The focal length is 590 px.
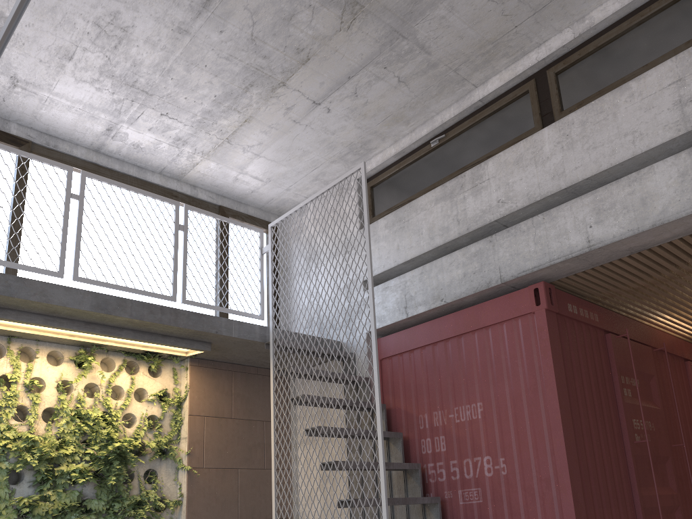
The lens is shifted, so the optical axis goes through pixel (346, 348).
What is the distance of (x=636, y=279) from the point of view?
4.86m

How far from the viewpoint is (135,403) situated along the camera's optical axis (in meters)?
5.59

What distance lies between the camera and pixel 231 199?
6926 millimetres

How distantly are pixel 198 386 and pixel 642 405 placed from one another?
13.7 ft

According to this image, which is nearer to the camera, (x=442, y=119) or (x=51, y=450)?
(x=51, y=450)

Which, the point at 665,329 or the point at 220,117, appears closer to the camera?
the point at 220,117

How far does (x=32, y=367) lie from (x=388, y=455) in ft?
10.5

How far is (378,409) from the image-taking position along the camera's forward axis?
13.9 feet

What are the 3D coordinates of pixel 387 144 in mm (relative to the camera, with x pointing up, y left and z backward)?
(2083, -425, -6056)

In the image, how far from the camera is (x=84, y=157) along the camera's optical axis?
582cm

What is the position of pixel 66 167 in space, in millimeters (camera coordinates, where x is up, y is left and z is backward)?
(1417, 2180, -4624)

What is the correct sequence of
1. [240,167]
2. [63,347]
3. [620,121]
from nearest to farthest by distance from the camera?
[620,121], [63,347], [240,167]

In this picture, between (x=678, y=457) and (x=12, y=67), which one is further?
(x=678, y=457)

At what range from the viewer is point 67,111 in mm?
5340

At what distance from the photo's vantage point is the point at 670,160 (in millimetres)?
3924

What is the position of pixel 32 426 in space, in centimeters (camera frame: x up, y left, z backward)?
(-65, 262, -495)

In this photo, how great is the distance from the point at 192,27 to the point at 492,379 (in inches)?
142

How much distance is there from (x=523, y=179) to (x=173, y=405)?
3731 millimetres

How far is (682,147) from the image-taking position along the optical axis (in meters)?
4.05

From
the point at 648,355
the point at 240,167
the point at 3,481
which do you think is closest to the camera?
the point at 3,481

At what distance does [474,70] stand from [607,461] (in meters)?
3.45

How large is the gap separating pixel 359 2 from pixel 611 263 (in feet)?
8.91

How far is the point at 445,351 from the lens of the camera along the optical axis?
17.3 feet
